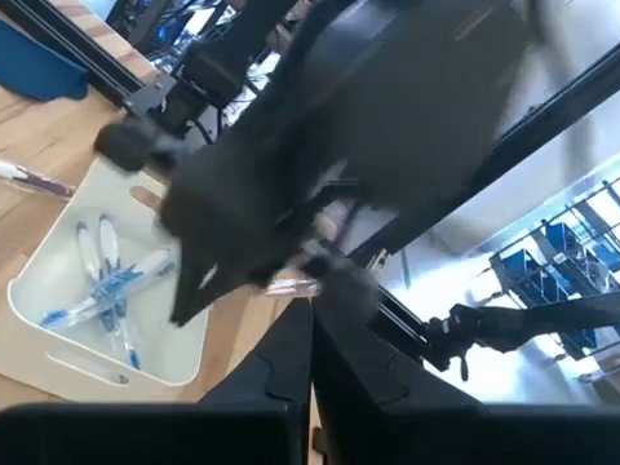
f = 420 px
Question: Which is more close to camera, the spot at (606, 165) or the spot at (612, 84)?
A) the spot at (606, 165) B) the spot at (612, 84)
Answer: B)

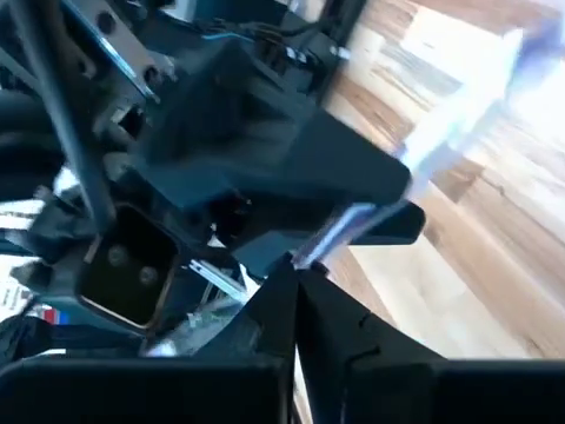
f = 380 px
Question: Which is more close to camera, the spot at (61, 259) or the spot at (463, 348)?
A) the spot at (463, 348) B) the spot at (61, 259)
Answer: B)

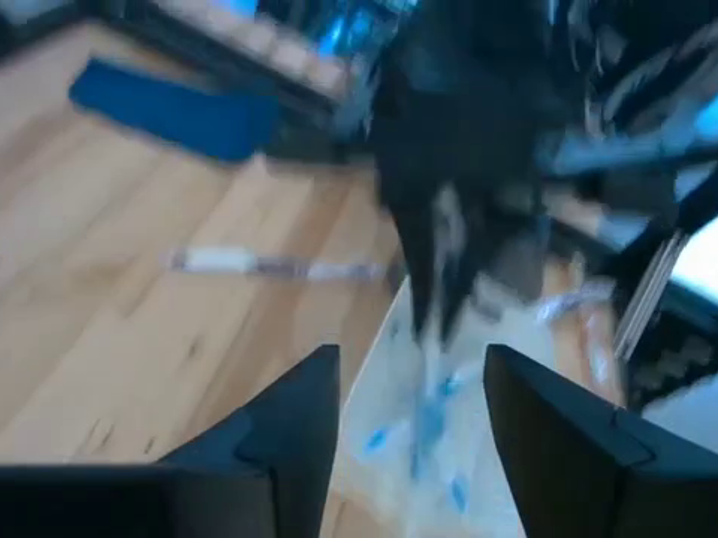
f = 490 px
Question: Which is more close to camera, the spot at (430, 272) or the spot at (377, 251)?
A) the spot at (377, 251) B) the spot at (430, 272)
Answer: B)

